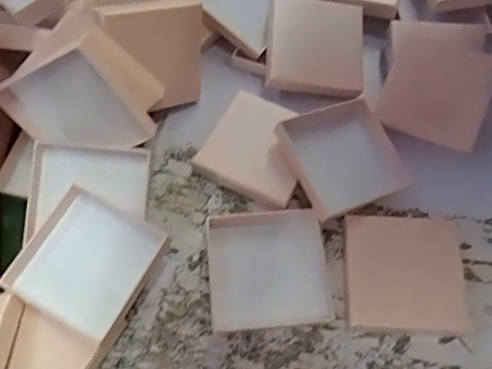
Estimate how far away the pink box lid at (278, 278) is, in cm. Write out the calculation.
Opposite edges: (208, 270), (326, 270)
True size ≈ 7.7 cm
Size in the image = 326 − 208 = 118 px
Focal length ≈ 490 px
Distance from the camera = focal length × true size / size in the image = 490 × 7.7 / 118 = 32.0 cm
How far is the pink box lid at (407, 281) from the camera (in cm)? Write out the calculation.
Opposite edges: (344, 273), (463, 273)
True size ≈ 7.8 cm
Size in the image = 463 − 344 = 119 px
Distance from the camera = focal length × true size / size in the image = 490 × 7.8 / 119 = 32.1 cm
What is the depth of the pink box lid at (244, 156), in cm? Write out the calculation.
Opposite edges: (196, 153), (291, 197)
True size ≈ 7.7 cm
Size in the image = √((291 − 196)² + (197 − 153)²) = 105 px
Distance from the camera = focal length × true size / size in the image = 490 × 7.7 / 105 = 35.9 cm
